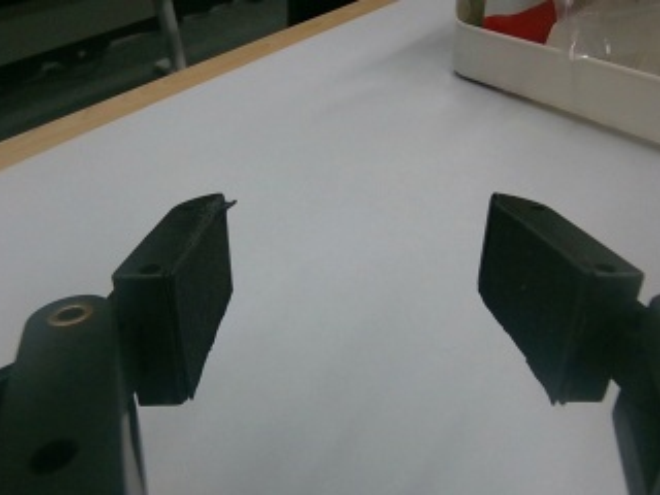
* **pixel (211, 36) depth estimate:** 2179 millimeters.
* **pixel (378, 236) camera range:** 272 millimeters.
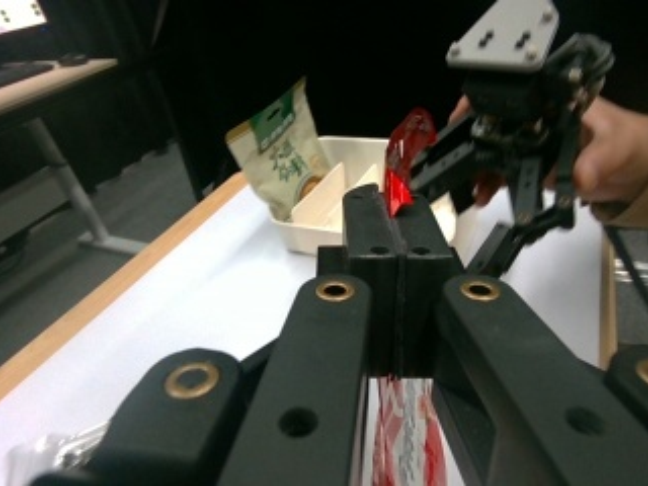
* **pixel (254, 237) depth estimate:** 593 millimeters.
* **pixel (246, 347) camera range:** 435 millimeters.
